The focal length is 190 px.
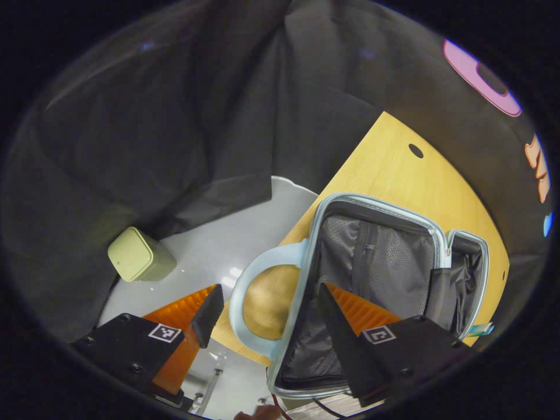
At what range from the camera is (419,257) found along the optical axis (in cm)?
20.6

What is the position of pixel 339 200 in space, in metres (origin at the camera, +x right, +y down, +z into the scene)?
(0.069, -0.012, 0.206)

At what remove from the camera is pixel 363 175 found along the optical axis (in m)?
0.311

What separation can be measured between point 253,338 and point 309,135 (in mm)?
771

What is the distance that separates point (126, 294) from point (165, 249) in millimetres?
437

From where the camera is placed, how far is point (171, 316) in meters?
0.075

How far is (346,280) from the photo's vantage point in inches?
7.48

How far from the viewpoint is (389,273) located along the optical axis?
19.7cm

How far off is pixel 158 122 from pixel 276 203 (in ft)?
2.442

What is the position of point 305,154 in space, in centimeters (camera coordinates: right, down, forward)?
(12.1, -29.2, 82.0)

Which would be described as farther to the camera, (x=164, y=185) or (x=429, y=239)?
(x=164, y=185)

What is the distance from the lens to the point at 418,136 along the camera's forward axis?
0.444 m

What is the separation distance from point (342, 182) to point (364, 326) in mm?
259

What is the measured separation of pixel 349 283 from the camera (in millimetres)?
189

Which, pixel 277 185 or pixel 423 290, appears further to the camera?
pixel 277 185

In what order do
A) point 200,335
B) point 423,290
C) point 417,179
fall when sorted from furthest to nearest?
point 417,179 > point 423,290 > point 200,335

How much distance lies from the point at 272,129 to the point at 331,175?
0.389 meters

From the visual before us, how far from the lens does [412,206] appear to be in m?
0.306

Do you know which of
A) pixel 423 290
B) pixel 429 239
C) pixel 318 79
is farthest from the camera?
pixel 318 79

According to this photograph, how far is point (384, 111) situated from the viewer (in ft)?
1.533

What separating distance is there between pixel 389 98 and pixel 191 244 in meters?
1.069

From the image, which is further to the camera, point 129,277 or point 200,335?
point 129,277

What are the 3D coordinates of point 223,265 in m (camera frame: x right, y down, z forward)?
(-0.269, 0.300, 0.819)
